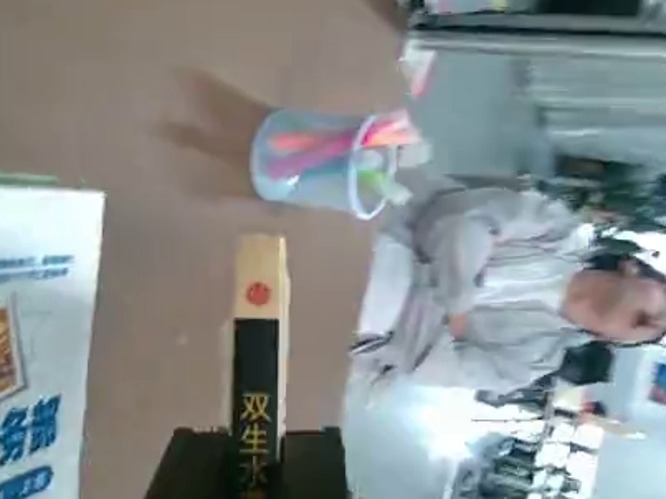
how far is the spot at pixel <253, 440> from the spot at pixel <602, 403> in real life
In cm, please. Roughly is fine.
736 centimeters
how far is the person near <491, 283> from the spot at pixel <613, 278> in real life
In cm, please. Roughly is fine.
27 centimeters
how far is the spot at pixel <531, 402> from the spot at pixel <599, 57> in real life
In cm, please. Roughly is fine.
562 centimeters
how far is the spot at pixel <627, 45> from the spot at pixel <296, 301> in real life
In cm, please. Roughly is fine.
47 centimeters
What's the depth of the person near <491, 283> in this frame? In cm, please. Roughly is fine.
138 centimeters
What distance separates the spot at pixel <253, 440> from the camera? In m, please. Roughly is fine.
0.13 meters
